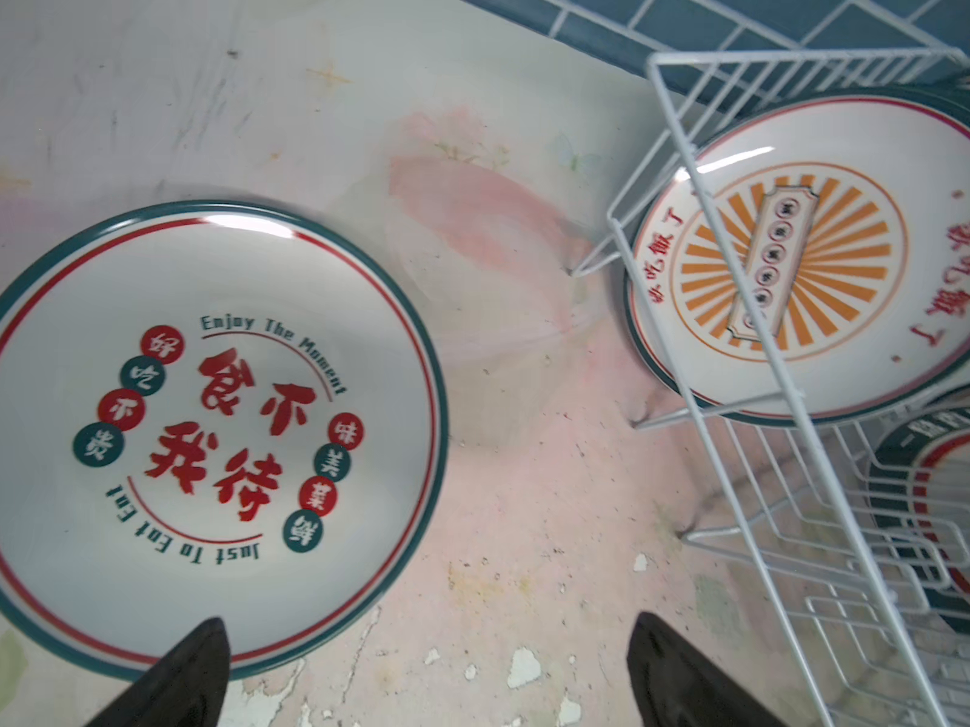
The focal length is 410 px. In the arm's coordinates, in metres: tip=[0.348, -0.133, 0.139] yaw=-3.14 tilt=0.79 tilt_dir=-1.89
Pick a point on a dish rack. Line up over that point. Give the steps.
Dish rack: at (872, 675)
Going straight down, the gripper lands at: (355, 577)
Error right in the image: about 0.389 m
Error up in the image: about -0.080 m
Image right, in the arm's axes = (cos(yaw), sin(yaw)) = (cos(-3.14), sin(-3.14)) = (-1.000, -0.002)
Image up, in the arm's axes = (-sin(yaw), cos(yaw)) = (0.002, -1.000)
Move = error right * image right + error up * image up = 0.389 * (-1.000, -0.002) + (-0.080) * (0.002, -1.000) = (-0.389, 0.079) m
New position = tip + move = (0.348, -0.133) + (-0.389, 0.079) = (-0.041, -0.054) m
Distance to move = sqrt((-0.389)^2 + 0.079^2) = 0.397 m
Lined up before the move (within 0.02 m)? 0.397 >= 0.02, so no
